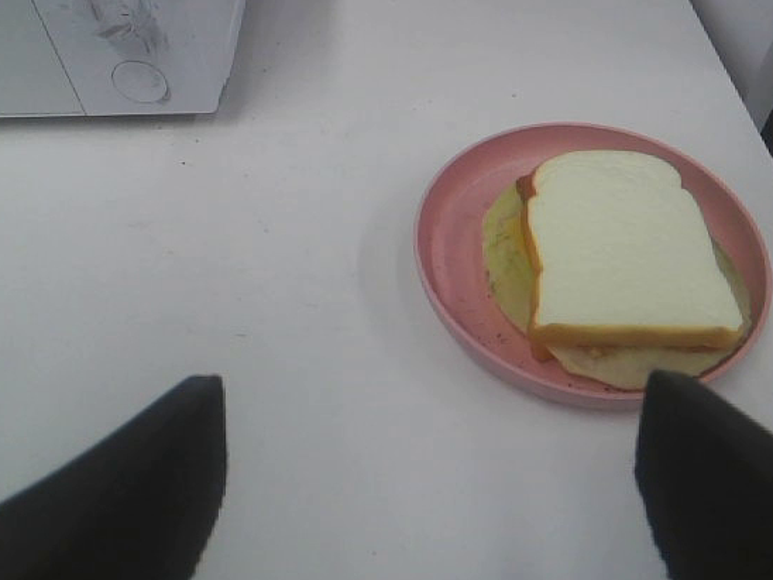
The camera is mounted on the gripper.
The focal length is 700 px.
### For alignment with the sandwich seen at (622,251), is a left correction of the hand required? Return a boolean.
false

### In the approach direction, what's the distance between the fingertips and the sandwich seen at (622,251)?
around 25 cm

